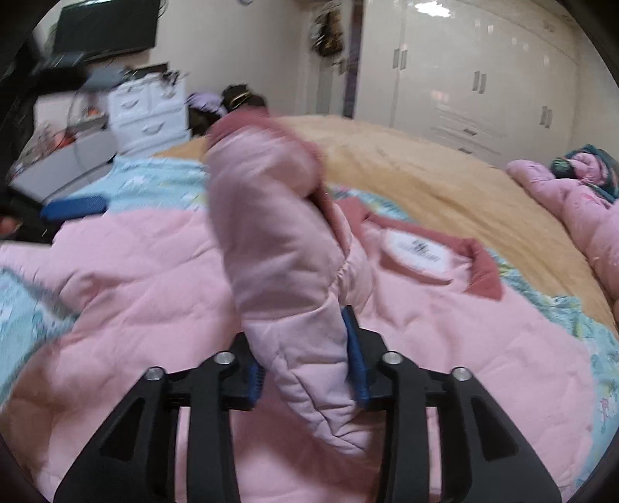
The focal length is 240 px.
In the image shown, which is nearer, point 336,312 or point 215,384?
point 215,384

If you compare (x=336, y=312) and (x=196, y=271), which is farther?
(x=196, y=271)

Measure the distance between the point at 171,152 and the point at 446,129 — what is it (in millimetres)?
2278

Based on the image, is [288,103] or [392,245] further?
[288,103]

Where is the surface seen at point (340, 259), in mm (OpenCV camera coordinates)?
(14, 2, 104)

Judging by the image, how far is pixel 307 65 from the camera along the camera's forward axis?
2.385m

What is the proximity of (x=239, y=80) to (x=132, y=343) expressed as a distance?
248.8cm

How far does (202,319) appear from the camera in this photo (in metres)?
0.172

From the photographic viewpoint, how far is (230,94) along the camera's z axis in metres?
1.671

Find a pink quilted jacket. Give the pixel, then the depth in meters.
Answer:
(464, 341), 0.129 meters

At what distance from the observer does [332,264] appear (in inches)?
3.72

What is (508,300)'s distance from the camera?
0.200 m

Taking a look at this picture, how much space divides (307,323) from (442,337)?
10.8cm

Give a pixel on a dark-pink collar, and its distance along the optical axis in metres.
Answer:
(480,271), 0.214 metres

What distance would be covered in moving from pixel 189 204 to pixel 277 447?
35.8 centimetres

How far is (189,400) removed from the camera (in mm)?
61

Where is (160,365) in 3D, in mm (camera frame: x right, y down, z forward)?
(-106, 80, 134)

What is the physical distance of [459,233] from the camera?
1.123ft

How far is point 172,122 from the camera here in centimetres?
114.7
